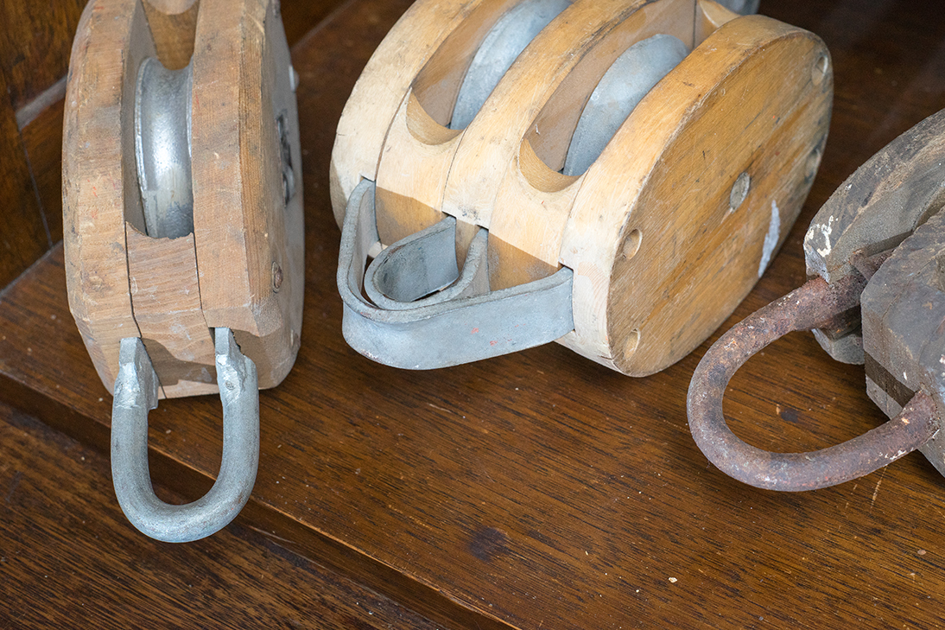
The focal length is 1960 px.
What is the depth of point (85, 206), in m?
0.756
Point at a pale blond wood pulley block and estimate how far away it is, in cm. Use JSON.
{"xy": [567, 171], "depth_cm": 79.1}
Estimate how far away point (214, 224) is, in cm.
75.5
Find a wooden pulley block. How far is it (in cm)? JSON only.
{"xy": [183, 202], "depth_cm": 78.3}
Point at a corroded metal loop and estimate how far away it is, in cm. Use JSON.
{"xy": [795, 464], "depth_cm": 70.8}
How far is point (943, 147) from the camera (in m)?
0.758
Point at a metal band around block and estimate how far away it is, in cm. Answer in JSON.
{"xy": [443, 310], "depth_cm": 73.2}
